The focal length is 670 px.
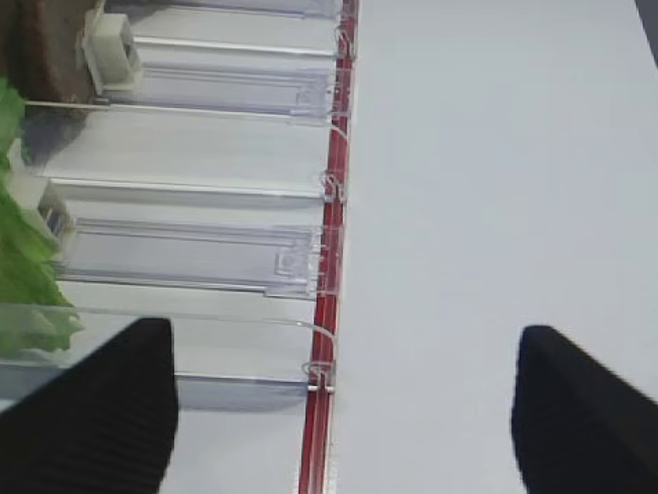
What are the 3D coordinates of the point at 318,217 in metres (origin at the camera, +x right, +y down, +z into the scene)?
(-0.005, -0.015, 0.351)

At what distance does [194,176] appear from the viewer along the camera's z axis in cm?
36.9

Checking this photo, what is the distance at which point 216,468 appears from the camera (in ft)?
0.939

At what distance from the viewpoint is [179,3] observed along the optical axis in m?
0.452

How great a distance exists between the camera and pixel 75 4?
1.145 feet

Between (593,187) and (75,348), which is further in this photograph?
(593,187)

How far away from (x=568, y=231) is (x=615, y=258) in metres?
0.026

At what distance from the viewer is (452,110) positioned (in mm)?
398

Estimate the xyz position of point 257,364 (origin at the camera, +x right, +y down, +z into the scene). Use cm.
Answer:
(-3.2, 5.3, 30.7)

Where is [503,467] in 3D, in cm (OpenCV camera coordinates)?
(7.4, 9.3, 28.8)

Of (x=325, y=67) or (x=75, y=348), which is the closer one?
(x=75, y=348)

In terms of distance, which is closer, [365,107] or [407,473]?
[407,473]

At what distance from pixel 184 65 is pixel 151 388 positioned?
0.344 metres

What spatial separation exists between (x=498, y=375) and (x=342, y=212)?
0.113 meters

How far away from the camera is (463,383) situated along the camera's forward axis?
1.010 feet

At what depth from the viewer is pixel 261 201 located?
35.7 centimetres

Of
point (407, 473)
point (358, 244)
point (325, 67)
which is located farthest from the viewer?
point (325, 67)

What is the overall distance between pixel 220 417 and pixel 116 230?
11.3cm

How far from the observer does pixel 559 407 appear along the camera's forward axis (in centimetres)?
10.0

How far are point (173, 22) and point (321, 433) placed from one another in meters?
0.287

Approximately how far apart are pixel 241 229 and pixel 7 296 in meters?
0.112

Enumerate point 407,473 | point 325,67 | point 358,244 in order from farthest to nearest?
point 325,67 > point 358,244 > point 407,473

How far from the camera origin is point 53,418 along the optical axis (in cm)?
8.4
